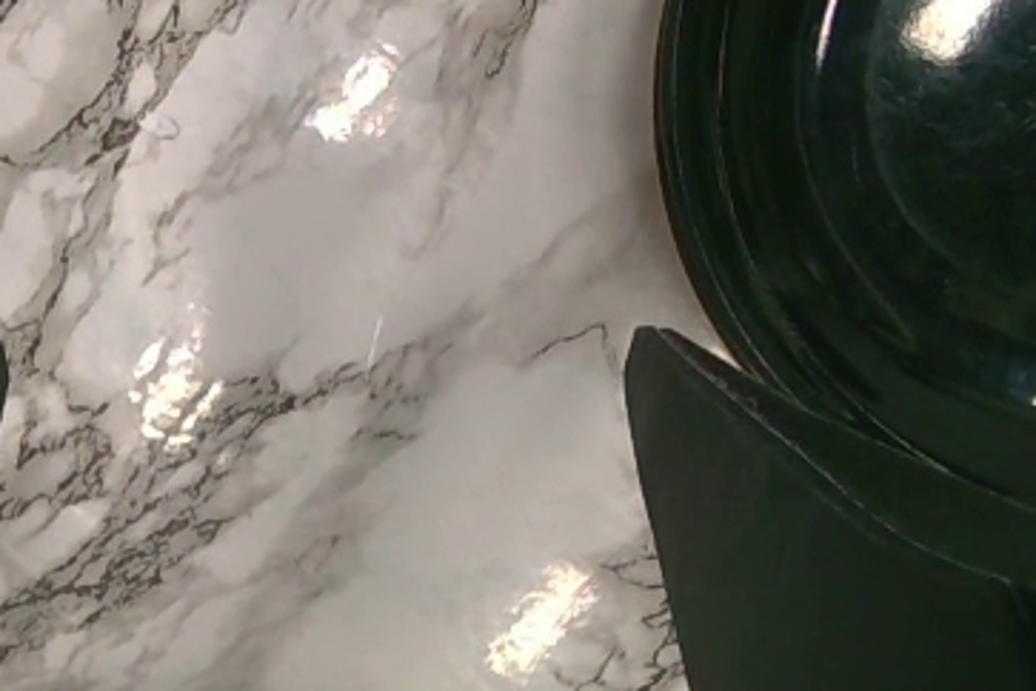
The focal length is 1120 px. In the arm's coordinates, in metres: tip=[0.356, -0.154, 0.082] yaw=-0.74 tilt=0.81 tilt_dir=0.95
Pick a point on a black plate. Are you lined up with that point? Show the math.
Black plate: at (963, 69)
Going straight down, the gripper lands at: (367, 287)
Offset right in the picture ≈ 0.102 m
Offset up in the picture ≈ 0.041 m
Picture right, in the arm's axes = (cos(yaw), sin(yaw)) = (cos(-0.74), sin(-0.74)) = (0.738, -0.674)
Picture up, in the arm's axes = (-sin(yaw), cos(yaw)) = (0.674, 0.738)
Move = offset right · picture right + offset up · picture up = 0.102 · (0.738, -0.674) + 0.041 · (0.674, 0.738) = (0.103, -0.038) m
Goal = tip + move = (0.356, -0.154) + (0.103, -0.038) = (0.459, -0.192) m
Distance to move = √(0.103² + (-0.038)²) = 0.110 m
Lined up (within 0.02 m)? 0.110 ≥ 0.02, so no
